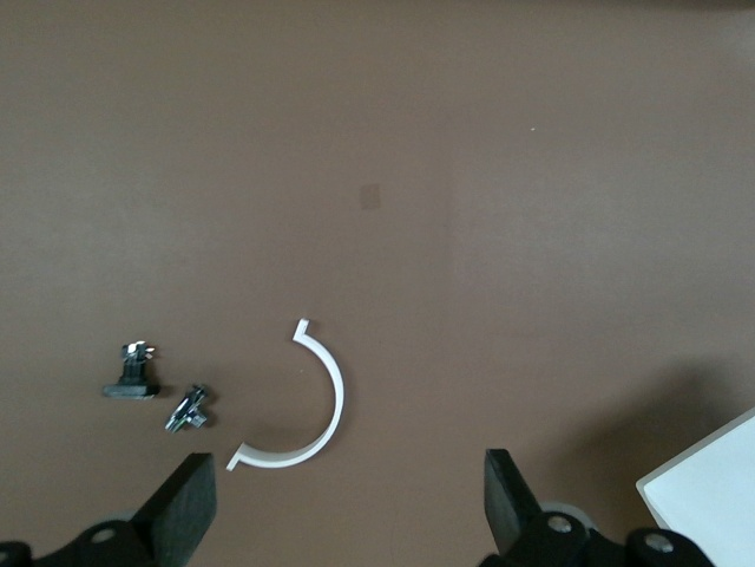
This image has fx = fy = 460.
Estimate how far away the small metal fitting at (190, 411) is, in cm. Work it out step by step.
Actual size ≈ 3.4 cm
Opposite edges: (180, 404), (204, 421)
Apparent size = √((204 - 180)² + (421 - 404)²) = 29 px
Distance from the camera = focal length · actual size / apparent size = 460 · 3.4 / 29 = 53.9 cm
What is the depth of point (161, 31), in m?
0.54
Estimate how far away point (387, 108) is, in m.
0.55
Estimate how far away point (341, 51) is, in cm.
54.3
